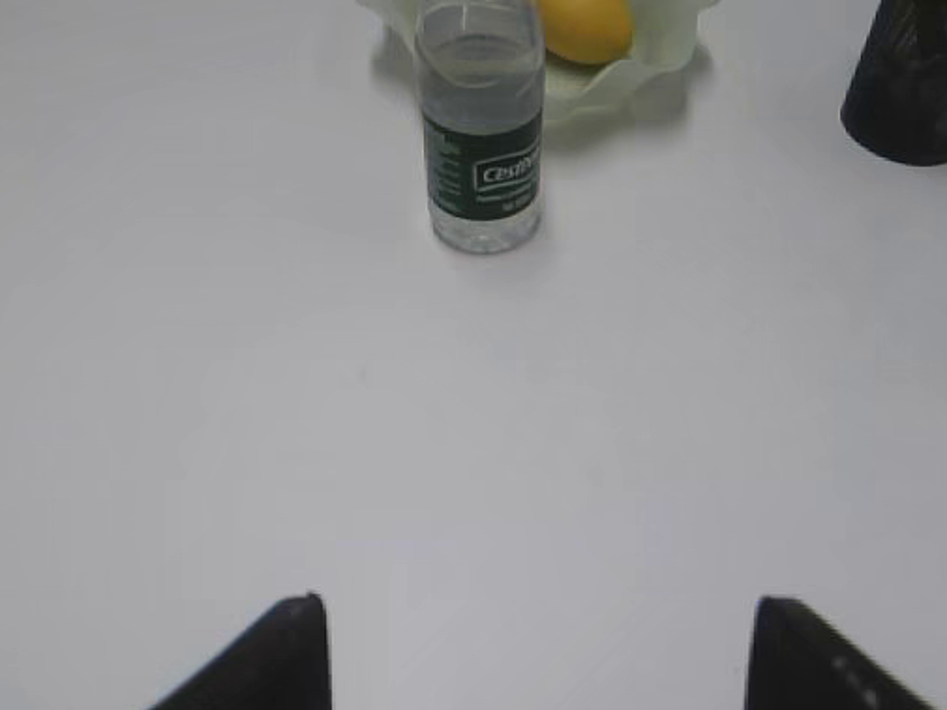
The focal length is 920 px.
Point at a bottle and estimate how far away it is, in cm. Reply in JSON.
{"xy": [481, 47], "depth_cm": 39.7}
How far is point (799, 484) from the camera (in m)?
0.41
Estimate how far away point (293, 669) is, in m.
0.10
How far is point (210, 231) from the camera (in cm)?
48.8
